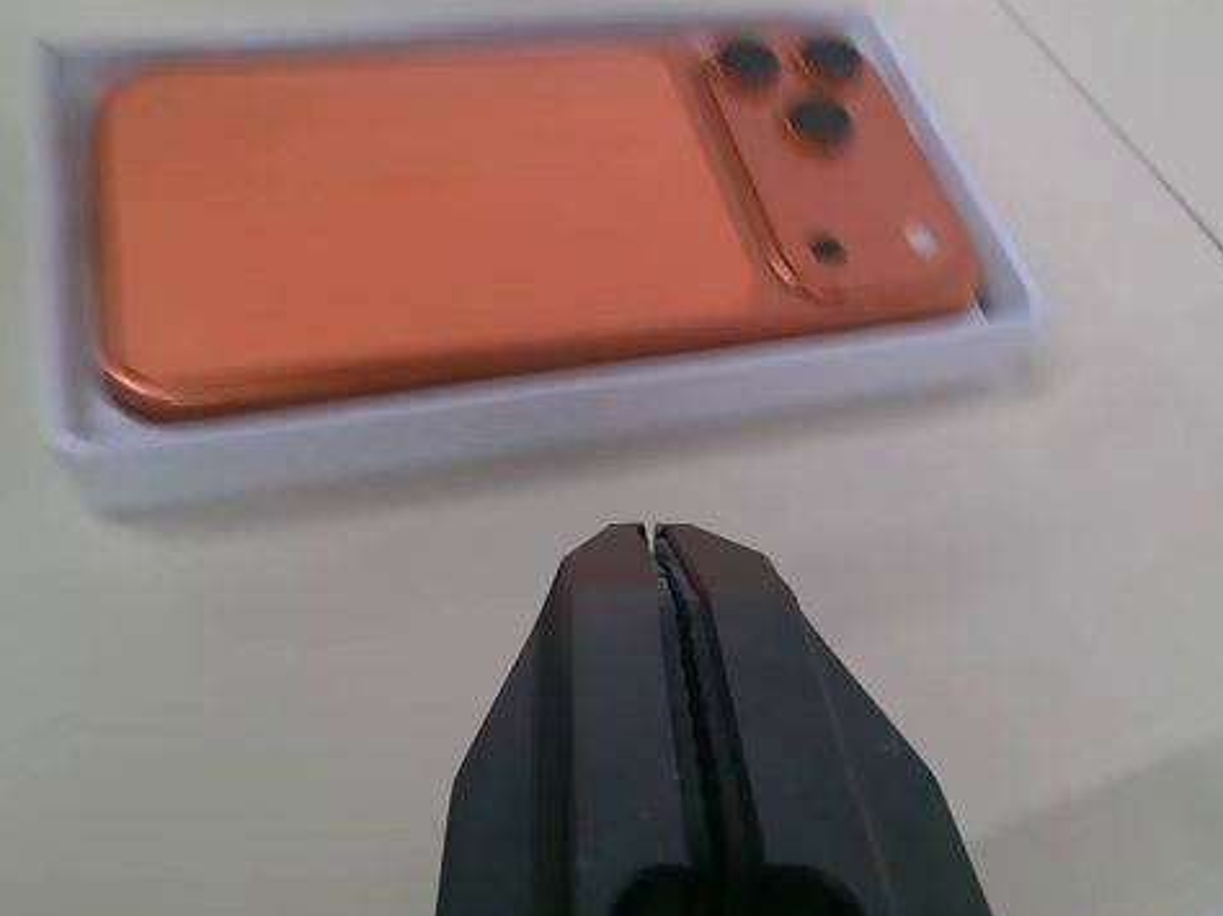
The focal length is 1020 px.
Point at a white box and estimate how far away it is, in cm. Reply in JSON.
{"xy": [130, 463], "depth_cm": 16.1}
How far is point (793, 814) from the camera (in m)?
0.06
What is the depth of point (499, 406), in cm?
17.3
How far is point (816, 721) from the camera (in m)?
0.07
